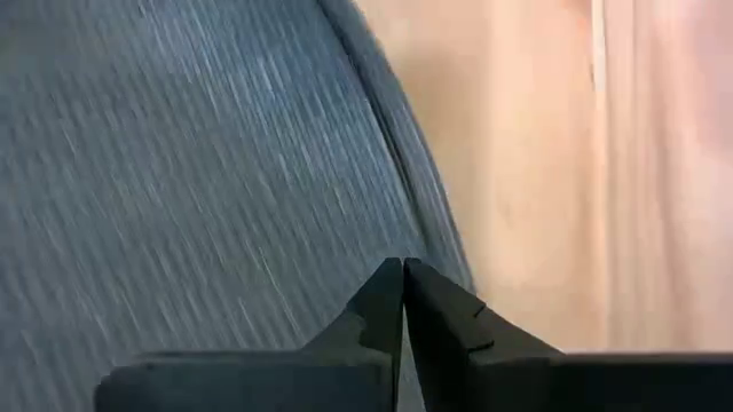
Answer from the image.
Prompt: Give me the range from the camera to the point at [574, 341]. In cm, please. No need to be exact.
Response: 15 cm

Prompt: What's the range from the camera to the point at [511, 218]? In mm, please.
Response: 160 mm

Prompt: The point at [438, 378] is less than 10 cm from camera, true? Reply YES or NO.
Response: YES

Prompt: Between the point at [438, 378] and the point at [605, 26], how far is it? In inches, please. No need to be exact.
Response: 8 in

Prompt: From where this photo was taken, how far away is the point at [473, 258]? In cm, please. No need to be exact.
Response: 16 cm

